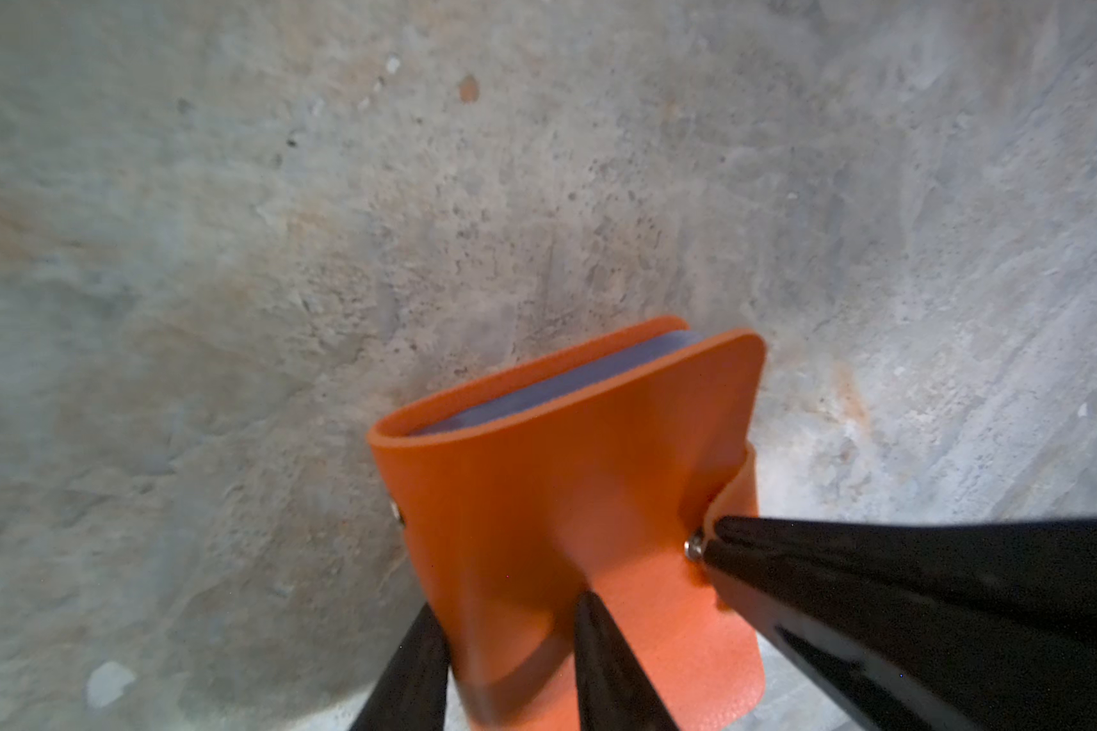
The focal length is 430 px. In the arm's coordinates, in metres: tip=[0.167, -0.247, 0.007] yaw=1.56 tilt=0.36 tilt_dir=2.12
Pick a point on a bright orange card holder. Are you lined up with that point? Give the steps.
Bright orange card holder: at (555, 500)
Spot straight below the gripper: (506, 620)
Error right in the image ≈ 0.006 m
Error up in the image ≈ 0.033 m
Image right, in the arm's axes = (cos(yaw), sin(yaw)) = (cos(1.56), sin(1.56)) = (0.011, 1.000)
Image up, in the arm's axes = (-sin(yaw), cos(yaw)) = (-1.000, 0.011)
Move = error right × image right + error up × image up = 0.006 × (0.011, 1.000) + 0.033 × (-1.000, 0.011) = (-0.033, 0.006) m
Goal = tip + move = (0.167, -0.247) + (-0.033, 0.006) = (0.134, -0.241) m
Distance to move = √((-0.033)² + 0.006²) = 0.034 m
Lined up (within 0.02 m)? 0.034 ≥ 0.02, so no
